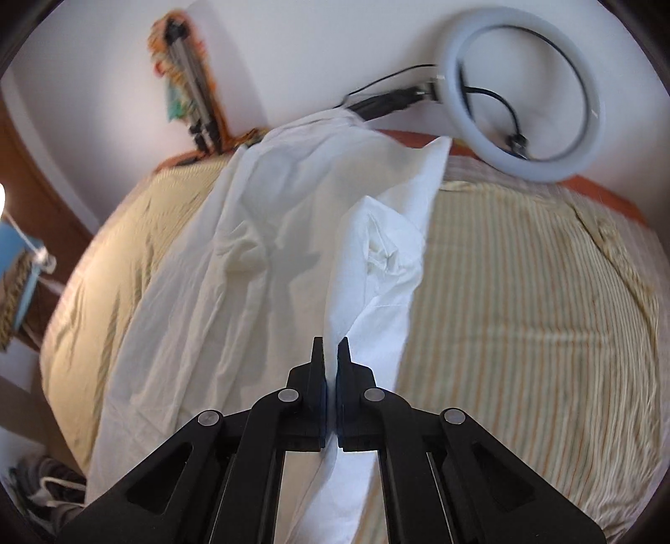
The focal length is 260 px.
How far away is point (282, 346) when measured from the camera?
217 mm

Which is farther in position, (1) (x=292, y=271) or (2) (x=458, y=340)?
(1) (x=292, y=271)

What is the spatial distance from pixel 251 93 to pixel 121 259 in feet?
1.305

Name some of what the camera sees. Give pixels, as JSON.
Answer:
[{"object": "white ring lamp", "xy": [452, 75]}, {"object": "garment", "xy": [251, 272]}]

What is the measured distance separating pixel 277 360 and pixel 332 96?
38.7 cm

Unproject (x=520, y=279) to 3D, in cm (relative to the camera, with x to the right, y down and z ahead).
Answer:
(18.8, 0.3, 20.5)

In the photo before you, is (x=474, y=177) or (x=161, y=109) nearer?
(x=474, y=177)

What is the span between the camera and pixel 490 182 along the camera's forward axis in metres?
0.278

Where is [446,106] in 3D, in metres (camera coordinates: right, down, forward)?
(0.154, -0.226, 0.263)

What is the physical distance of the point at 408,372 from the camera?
187 millimetres

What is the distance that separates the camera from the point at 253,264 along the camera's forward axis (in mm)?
260

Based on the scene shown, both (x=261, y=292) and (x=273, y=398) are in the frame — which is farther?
(x=261, y=292)

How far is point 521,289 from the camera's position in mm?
200

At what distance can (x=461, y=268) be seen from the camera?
22.3 cm

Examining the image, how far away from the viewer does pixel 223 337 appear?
229 millimetres

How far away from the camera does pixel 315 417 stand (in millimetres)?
72

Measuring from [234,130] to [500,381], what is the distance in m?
0.573

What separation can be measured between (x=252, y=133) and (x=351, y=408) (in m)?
0.500
